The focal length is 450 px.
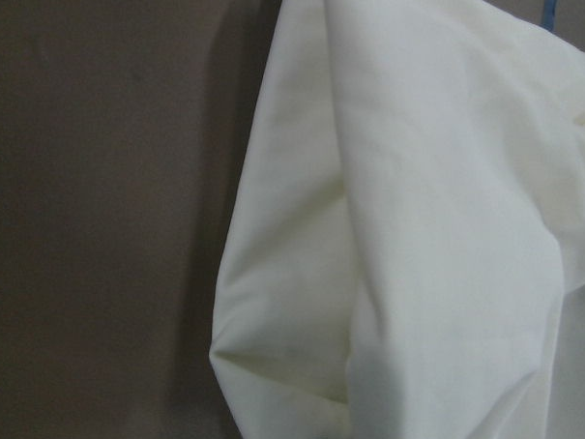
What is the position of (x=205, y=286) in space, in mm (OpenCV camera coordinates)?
(-34, 26, 173)

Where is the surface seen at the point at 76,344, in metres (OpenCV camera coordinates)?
(-0.074, 0.043, 0.154)

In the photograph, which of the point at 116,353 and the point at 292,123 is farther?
the point at 292,123

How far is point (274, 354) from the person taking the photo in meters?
0.167

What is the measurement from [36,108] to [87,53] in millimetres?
27

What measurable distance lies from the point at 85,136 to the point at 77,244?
38mm

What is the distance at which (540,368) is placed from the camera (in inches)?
8.50

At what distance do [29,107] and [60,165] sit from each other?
0.072 feet

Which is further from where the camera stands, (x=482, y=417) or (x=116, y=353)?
(x=482, y=417)

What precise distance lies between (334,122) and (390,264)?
0.064 metres

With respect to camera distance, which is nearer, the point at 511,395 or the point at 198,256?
the point at 198,256

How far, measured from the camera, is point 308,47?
0.639 ft

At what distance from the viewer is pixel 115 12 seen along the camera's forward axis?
6.65 inches

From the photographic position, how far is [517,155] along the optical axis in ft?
0.746

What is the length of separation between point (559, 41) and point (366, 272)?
0.198 m

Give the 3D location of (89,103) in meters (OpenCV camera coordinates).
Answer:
(-0.073, -0.041, 0.163)

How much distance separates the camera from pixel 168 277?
0.552 feet

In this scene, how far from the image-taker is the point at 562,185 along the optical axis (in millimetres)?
233

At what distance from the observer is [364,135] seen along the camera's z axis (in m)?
0.185

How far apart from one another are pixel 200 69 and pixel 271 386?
125mm

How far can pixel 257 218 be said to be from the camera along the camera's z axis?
17.8 cm
